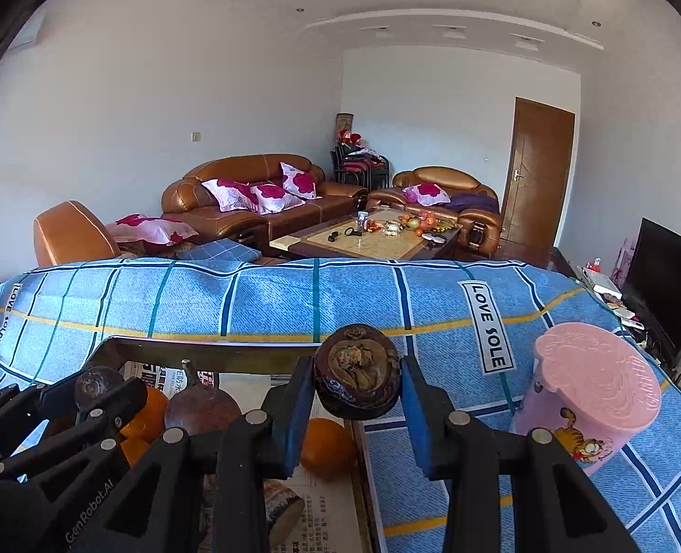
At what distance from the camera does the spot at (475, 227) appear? 2.70 meters
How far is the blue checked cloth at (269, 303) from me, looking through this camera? 0.24 meters
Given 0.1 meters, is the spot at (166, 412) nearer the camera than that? No
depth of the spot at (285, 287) 0.25 meters
